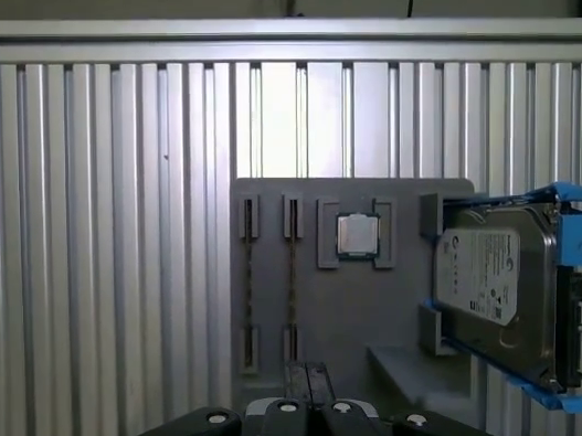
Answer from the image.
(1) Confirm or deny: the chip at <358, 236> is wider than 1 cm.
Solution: Yes
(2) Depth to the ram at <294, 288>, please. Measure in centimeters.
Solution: The camera is 36.7 cm from the ram at <294, 288>.
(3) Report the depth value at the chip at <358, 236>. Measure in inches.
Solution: The camera is 14.1 in from the chip at <358, 236>.
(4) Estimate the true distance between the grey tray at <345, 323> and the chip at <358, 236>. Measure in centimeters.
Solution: Around 7.6 cm, point to point.
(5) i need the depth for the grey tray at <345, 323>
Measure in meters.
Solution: It's roughly 0.370 m from the lens.
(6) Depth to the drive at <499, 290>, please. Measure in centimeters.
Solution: Depth: 26.8 cm.
